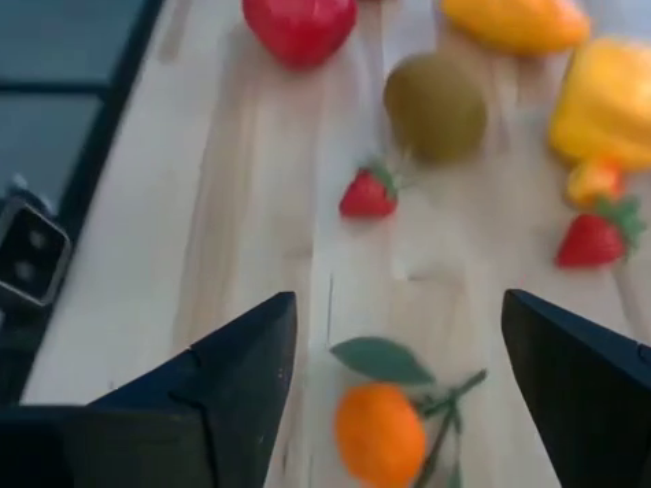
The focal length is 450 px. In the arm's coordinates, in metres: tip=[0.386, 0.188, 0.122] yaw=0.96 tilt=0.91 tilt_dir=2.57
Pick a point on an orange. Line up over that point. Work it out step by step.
Orange: at (380, 433)
Spot straight below the gripper: (403, 398)
Gap right in the image ≈ -0.010 m
Gap up in the image ≈ -0.014 m
Image right, in the arm's axes = (cos(yaw), sin(yaw)) = (cos(0.96), sin(0.96)) = (0.574, 0.819)
Image up, in the arm's axes = (-sin(yaw), cos(yaw)) = (-0.819, 0.574)
Move = gap right * image right + gap up * image up = -0.010 * (0.574, 0.819) + (-0.014) * (-0.819, 0.574) = (0.006, -0.016) m
New position = tip + move = (0.386, 0.188) + (0.006, -0.016) = (0.392, 0.172) m
Distance to move = sqrt(0.006^2 + (-0.016)^2) = 0.017 m
Lined up before the move (within 0.02 m)? 0.017 < 0.02, so yes
